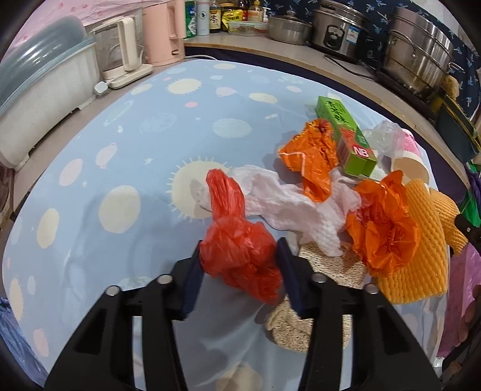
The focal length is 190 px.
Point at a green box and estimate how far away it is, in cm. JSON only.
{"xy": [345, 135], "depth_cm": 17.7}
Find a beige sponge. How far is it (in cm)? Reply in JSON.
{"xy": [293, 331], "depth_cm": 10.4}
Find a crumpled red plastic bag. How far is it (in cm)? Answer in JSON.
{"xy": [237, 240], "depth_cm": 9.9}
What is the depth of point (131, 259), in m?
0.127
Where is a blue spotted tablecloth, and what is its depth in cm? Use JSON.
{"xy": [126, 156], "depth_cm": 18.5}
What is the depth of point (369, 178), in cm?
17.6
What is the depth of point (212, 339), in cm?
10.2
